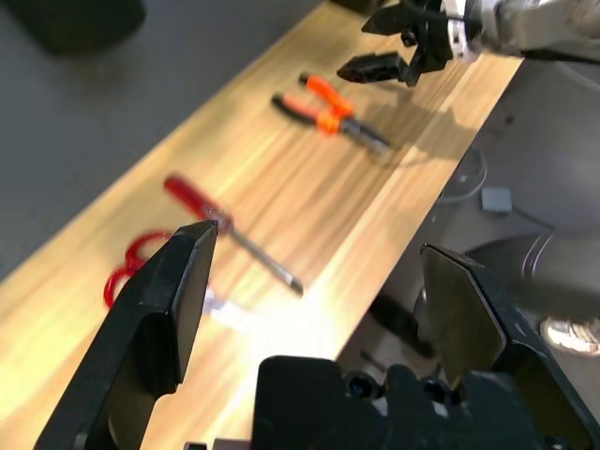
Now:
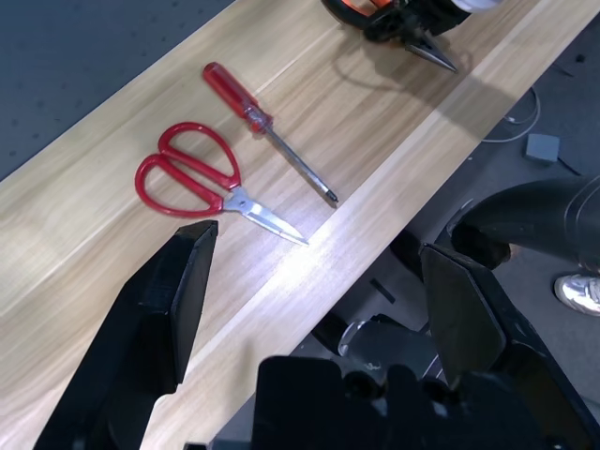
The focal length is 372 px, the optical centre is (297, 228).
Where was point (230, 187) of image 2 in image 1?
hidden
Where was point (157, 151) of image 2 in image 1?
[123, 263]
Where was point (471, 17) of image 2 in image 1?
[400, 105]
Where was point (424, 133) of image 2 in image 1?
[375, 213]
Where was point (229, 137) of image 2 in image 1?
hidden
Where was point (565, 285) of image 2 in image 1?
[550, 328]
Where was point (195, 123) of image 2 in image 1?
[159, 231]
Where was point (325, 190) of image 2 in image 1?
[290, 278]
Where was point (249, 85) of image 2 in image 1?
[209, 189]
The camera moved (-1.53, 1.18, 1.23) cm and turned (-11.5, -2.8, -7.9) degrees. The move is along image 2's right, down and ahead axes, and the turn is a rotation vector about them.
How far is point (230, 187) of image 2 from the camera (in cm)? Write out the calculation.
In image 1: hidden, so can't triangulate
Estimated depth: about 32.7 cm
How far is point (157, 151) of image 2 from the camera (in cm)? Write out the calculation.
In image 1: (123, 263)
Lens distortion: small
Corrected for the turn = (123, 263) rotated by (11.5, 2.8, 7.9) degrees = (145, 166)
Parallax in y = 166 - 151 = 15 px
Pixels from centre = 166 - 228 = -62 px
Depth = (focal length * move down - pixels from centre * move ahead) / parallax = (372 * 1.18 - (-62) * 1.23) / 15 = (438.96 - (-76.26)) / 15 = 515.22 / 15 = 34.3 cm
